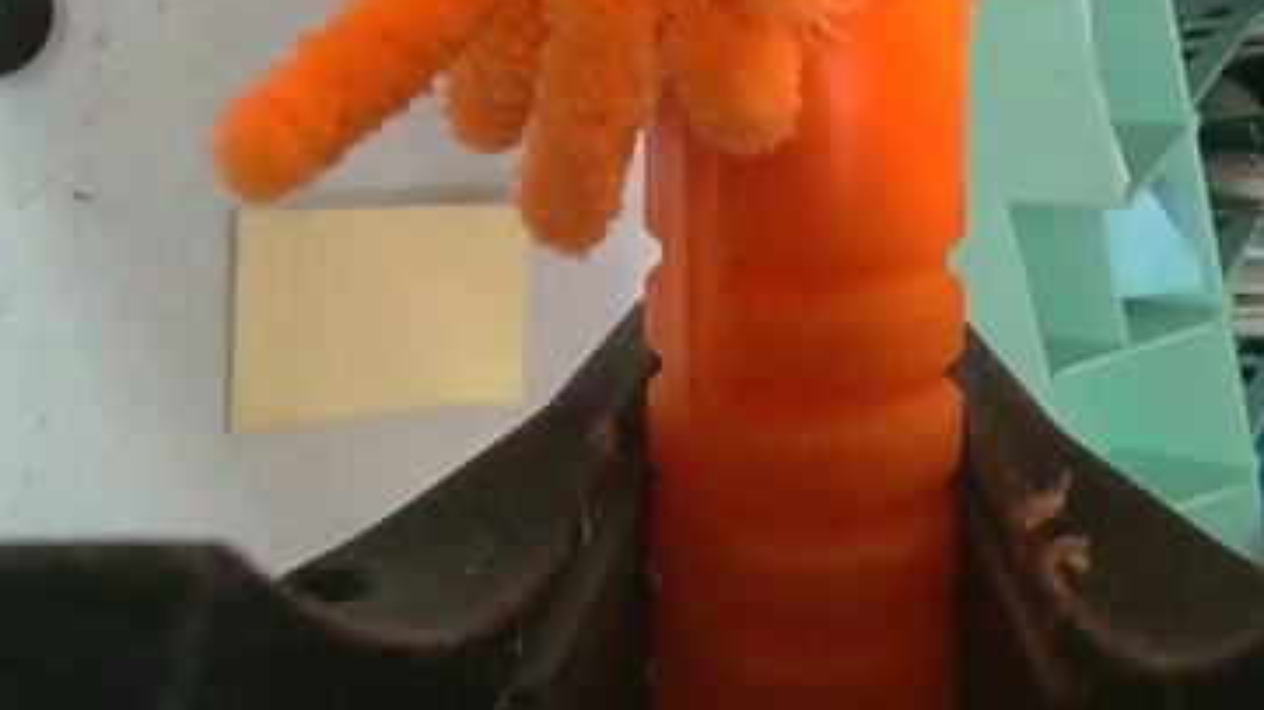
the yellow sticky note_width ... 5.0 cm
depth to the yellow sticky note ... 33.3 cm
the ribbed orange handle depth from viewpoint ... 10.0 cm
